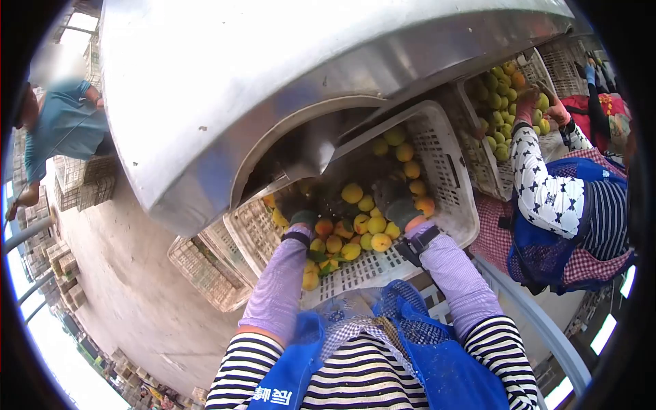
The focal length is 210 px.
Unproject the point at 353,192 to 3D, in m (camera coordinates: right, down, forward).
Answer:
(0.093, -0.034, 0.628)

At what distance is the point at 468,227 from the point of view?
44.4 centimetres

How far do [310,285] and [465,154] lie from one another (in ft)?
1.965

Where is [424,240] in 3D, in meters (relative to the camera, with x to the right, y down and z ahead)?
(0.195, 0.072, 0.365)

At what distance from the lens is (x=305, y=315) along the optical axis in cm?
33.7

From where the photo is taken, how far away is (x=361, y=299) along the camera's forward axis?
37.4cm

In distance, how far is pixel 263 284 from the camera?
12.61 inches

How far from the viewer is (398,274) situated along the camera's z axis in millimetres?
460

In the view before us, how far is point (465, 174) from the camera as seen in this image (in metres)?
0.389

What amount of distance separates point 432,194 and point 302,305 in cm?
51.3

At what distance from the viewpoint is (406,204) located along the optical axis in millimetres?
409

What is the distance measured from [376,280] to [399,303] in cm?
12.6

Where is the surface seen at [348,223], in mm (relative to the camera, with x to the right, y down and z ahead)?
(81, 65, 655)

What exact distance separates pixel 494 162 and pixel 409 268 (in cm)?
34.3

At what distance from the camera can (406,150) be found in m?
0.593

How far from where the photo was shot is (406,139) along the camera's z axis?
57.5cm
